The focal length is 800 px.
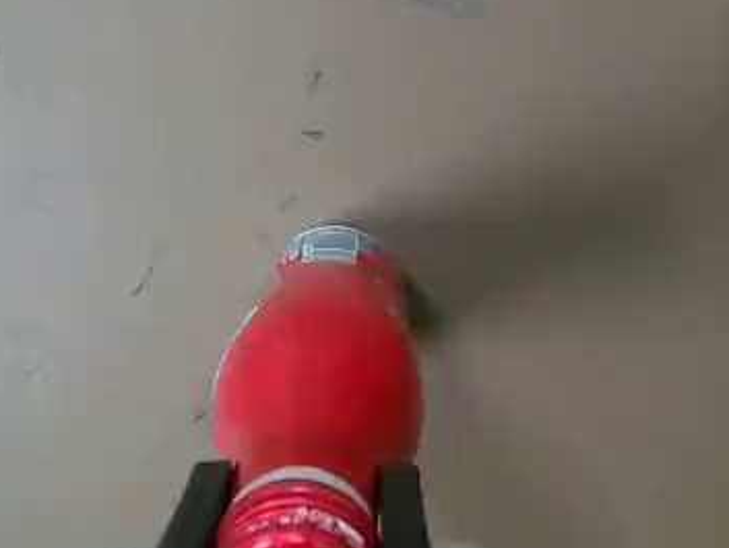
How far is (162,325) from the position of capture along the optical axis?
30.4 centimetres

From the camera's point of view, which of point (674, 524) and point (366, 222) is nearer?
point (366, 222)

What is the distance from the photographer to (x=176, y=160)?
0.289 m

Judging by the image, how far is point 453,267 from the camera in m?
0.296

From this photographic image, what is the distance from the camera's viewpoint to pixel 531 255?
0.965ft

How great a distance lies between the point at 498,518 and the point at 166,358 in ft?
0.469

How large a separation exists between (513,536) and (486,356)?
7.5 centimetres

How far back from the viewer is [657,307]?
0.975 feet

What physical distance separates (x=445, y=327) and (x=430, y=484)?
0.209 feet

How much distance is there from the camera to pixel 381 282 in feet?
0.844

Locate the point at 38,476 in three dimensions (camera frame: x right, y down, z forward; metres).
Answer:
(-0.129, 0.080, 0.320)

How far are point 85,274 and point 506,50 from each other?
0.175 metres

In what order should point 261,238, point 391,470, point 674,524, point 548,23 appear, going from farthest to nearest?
point 674,524
point 261,238
point 548,23
point 391,470

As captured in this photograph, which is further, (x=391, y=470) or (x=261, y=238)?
(x=261, y=238)

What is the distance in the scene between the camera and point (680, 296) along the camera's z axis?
0.296 m

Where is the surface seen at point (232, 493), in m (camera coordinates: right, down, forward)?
(-0.023, 0.039, 0.144)

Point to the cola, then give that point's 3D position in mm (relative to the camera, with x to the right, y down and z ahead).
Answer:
[312,391], at (-11, 24, 166)

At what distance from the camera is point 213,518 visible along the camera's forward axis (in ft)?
0.429
